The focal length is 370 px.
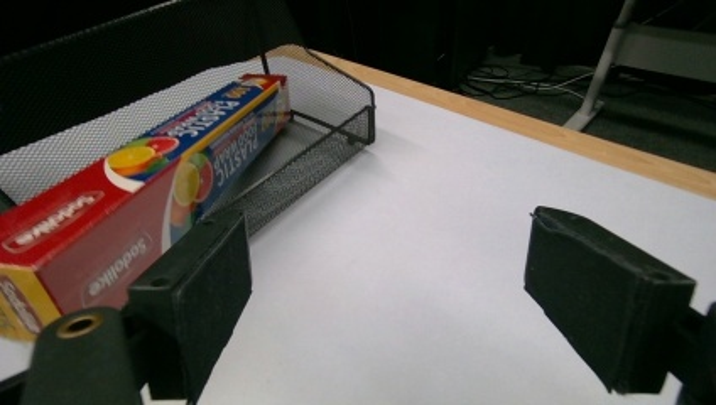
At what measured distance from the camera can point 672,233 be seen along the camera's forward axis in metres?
0.312

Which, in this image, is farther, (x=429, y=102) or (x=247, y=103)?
(x=429, y=102)

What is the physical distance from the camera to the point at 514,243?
0.315 metres

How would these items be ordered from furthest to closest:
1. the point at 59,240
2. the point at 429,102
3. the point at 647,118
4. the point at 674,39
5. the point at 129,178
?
the point at 647,118 > the point at 674,39 > the point at 429,102 > the point at 129,178 > the point at 59,240

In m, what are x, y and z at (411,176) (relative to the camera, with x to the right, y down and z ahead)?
(0.056, -0.027, 0.386)

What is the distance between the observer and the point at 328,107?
17.03 inches

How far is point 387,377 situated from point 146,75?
1.157 ft

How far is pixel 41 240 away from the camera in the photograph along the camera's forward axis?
0.633ft

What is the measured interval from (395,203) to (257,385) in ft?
0.647

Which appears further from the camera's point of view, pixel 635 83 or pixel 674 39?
pixel 635 83

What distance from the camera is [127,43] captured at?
0.338 m

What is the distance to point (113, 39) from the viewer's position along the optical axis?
1.084 ft

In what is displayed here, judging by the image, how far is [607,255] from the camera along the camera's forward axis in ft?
0.234

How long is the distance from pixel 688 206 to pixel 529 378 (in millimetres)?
240

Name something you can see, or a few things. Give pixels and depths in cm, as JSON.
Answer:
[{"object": "box", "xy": [144, 194], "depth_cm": 23.6}]

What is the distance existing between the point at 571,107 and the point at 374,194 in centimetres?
180.1

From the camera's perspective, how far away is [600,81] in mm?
1511

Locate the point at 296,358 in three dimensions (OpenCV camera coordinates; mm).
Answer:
(-42, 108, 253)
